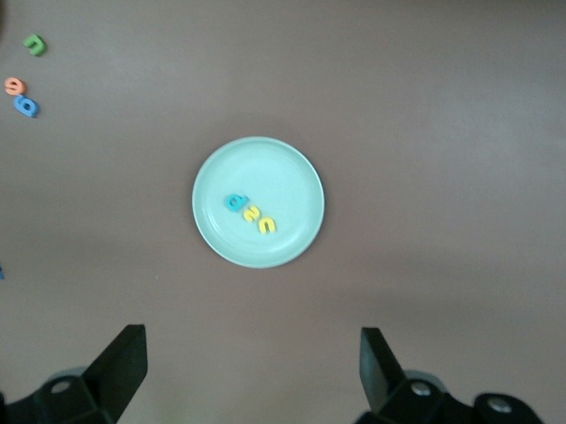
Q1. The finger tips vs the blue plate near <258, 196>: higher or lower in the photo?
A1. Lower

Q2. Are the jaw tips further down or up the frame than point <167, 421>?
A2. Up

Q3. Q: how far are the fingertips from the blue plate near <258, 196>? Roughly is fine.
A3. Around 41 cm

